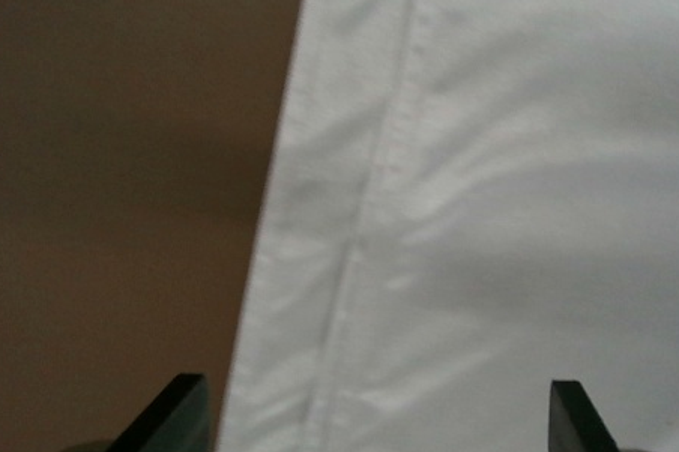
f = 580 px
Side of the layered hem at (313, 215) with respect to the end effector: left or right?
left
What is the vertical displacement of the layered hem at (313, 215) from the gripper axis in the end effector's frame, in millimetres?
41 mm up
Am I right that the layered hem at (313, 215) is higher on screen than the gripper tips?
yes
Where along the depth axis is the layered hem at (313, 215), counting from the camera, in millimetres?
258 mm
